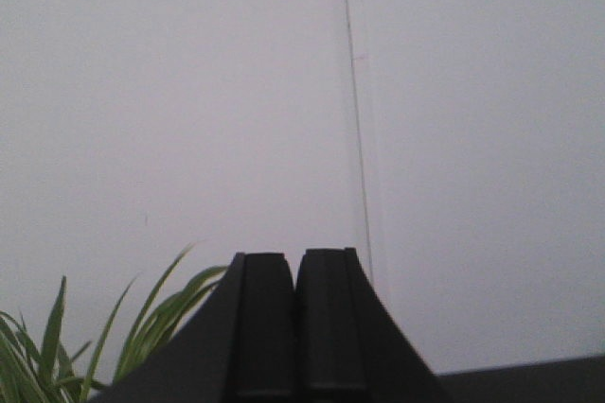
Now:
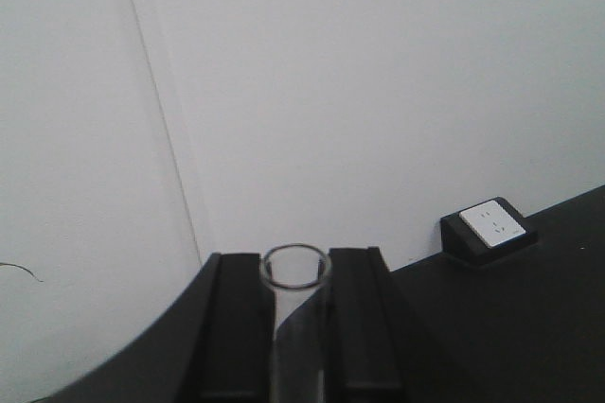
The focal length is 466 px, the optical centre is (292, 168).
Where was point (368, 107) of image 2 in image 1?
[550, 194]
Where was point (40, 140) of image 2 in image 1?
[267, 183]
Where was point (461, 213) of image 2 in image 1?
out of view
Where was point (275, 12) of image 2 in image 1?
[468, 101]
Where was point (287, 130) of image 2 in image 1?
[464, 204]
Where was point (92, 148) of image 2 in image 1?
[301, 195]
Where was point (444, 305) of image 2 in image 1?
out of view
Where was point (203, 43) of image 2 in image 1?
[400, 121]
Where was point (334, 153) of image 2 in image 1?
[508, 233]
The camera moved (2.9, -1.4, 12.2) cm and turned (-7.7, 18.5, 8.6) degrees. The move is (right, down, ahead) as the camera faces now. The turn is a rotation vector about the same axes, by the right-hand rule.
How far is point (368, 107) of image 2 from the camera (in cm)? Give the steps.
Match in image 1: (550, 194)
Lens distortion: small
Corrected for the turn = (550, 194) rotated by (7.7, -18.5, -8.6) degrees = (376, 107)
Parallax in x = 376 - 368 = 8 px, too small to triangulate
Depth: about 77.4 cm
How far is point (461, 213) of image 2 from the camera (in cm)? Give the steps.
Match in image 1: out of view, so can't triangulate
Depth: about 87.1 cm
